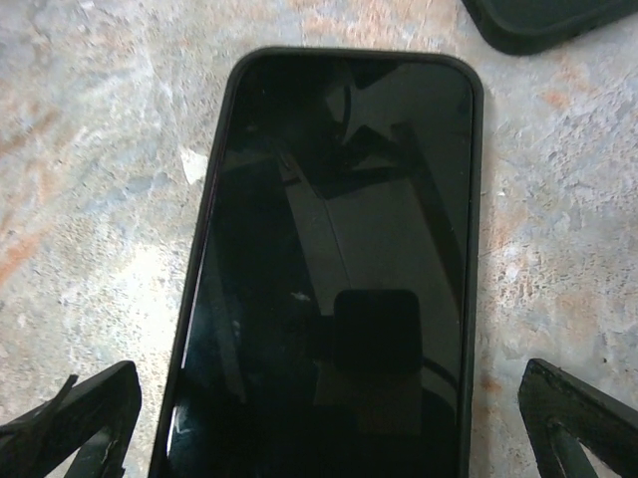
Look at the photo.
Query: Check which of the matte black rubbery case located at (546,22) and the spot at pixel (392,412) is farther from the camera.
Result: matte black rubbery case located at (546,22)
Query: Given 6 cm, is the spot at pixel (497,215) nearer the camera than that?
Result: nope
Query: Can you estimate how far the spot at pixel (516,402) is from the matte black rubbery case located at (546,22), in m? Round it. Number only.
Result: 0.11
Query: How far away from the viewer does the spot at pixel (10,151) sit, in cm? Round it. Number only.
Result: 13
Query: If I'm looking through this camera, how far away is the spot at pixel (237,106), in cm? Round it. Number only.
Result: 11
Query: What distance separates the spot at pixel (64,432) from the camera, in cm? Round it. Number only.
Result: 7
